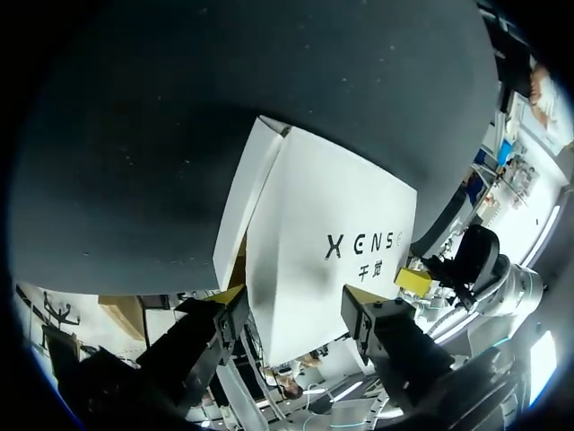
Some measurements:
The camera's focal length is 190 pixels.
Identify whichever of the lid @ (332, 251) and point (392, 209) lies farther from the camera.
point (392, 209)

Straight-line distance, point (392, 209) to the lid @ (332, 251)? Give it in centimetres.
8.7 centimeters

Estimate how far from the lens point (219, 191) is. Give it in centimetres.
13.3 centimeters

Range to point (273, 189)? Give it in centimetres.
9.5 centimeters

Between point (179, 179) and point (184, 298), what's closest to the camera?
point (179, 179)

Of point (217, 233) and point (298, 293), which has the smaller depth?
point (298, 293)

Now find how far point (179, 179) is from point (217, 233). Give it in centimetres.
6.3 centimeters

